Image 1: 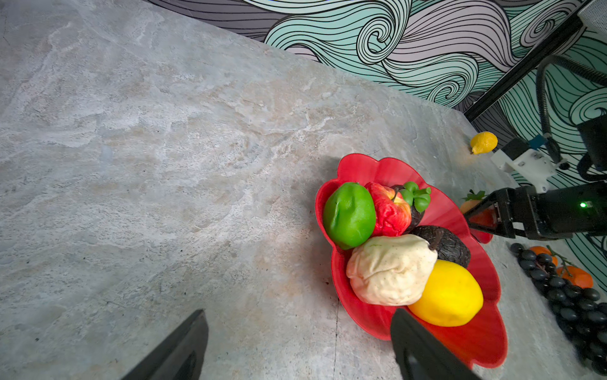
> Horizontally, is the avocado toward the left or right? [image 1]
right
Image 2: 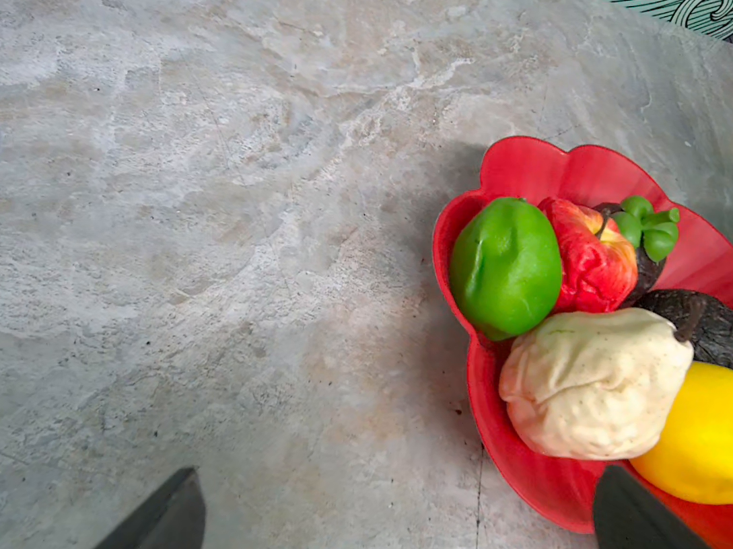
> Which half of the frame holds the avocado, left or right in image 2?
right
